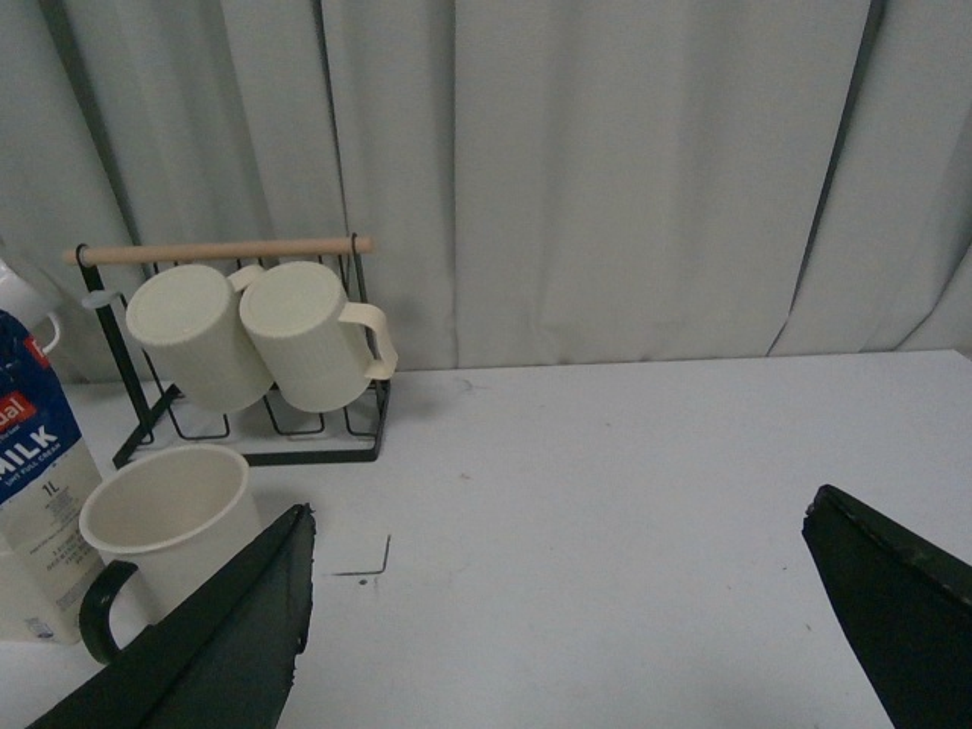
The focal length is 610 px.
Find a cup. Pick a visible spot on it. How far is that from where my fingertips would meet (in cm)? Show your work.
Where the fingertips would meet: pixel (534, 507), depth: about 10.0 cm
Cup: pixel (301, 322), depth: about 41.9 cm
Forward = object depth - fingertip depth = 41.9 - 10.0 = 31.9 cm
Right of the fingertips: about -13.6 cm
Down from the fingertips: about -5.7 cm
Straight-line distance = sqrt(forward^2 + right^2 + down^2) = sqrt(31.9^2 + (-13.6)^2 + (-5.7)^2) = 35.1 cm
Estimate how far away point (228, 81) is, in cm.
47.5
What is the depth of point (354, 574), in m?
0.419
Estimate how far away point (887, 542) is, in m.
0.081
